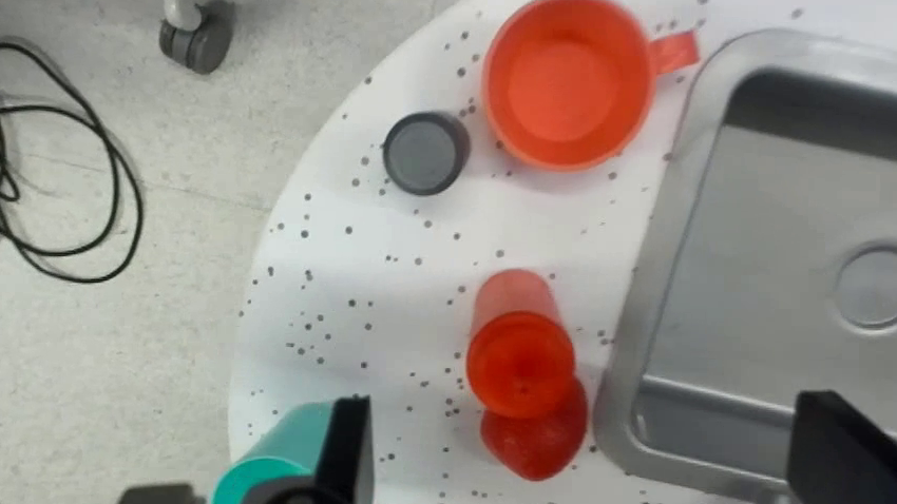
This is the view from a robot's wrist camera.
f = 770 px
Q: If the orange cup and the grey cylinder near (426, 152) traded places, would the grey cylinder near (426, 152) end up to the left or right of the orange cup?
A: Right
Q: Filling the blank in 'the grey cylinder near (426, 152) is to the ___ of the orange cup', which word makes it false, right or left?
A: Right
